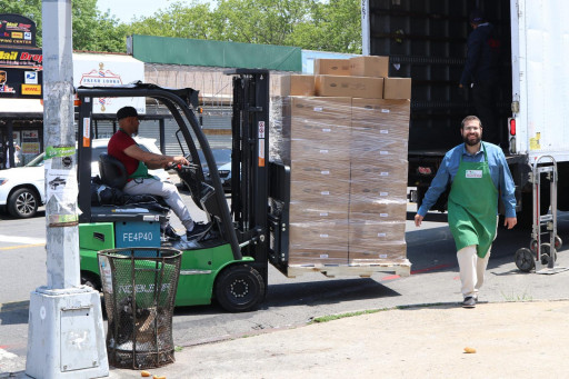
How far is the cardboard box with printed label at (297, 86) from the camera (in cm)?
829.7
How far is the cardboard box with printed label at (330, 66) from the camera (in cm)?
861.7
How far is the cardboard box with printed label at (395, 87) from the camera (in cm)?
846.1
